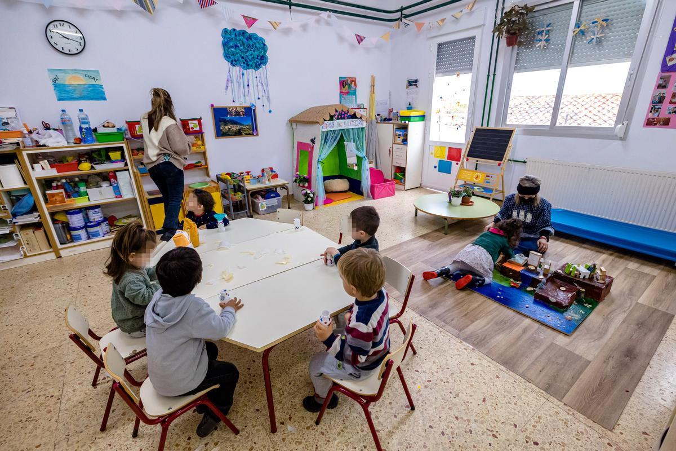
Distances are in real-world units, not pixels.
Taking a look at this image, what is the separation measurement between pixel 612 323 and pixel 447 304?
1254mm

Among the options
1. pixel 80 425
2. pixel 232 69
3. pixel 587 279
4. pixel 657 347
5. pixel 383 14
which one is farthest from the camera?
pixel 383 14

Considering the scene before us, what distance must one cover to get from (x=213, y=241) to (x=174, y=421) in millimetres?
1266

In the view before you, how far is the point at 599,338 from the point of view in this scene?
237 cm

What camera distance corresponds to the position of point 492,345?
2.34 meters

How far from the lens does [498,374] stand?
82.4 inches

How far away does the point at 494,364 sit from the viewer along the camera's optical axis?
217 cm

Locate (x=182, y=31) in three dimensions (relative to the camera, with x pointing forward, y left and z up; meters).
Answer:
(4.22, 2.08, 2.60)

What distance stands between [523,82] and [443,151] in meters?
1.64

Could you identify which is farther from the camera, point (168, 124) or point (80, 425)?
point (168, 124)

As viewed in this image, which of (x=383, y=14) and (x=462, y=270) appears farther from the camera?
(x=383, y=14)

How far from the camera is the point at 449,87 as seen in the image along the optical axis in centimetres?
566

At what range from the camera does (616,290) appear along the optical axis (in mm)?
2945

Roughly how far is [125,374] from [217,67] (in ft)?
14.2

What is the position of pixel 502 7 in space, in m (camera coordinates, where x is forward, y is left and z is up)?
(4.61, -2.41, 3.19)

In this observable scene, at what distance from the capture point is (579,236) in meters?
3.91

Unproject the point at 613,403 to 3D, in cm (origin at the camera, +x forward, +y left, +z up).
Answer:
(187, -163, -106)

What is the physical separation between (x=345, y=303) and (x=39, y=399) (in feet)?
6.64

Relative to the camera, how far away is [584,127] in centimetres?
423

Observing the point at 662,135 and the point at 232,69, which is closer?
the point at 662,135

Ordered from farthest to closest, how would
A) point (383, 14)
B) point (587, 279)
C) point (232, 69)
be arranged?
point (383, 14) > point (232, 69) > point (587, 279)

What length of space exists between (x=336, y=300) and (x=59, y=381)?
1966 millimetres

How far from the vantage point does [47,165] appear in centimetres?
350
